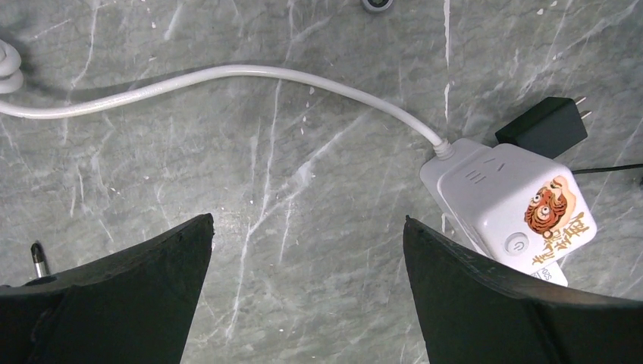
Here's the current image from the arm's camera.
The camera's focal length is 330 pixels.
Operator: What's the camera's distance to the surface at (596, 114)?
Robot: Approximately 10.3 in.
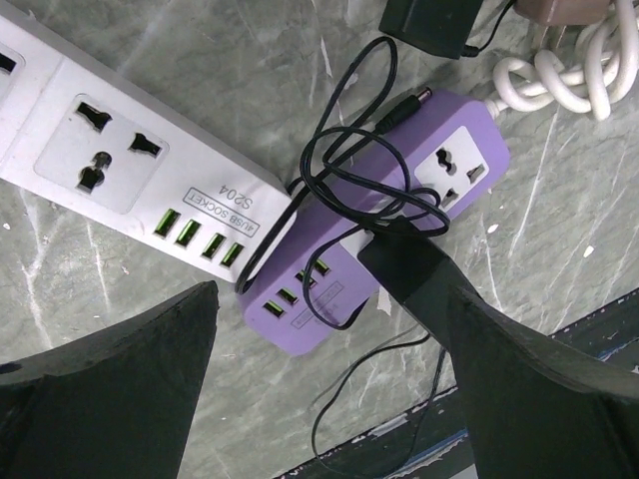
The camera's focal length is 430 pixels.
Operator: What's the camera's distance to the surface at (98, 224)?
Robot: Approximately 8.0 in.
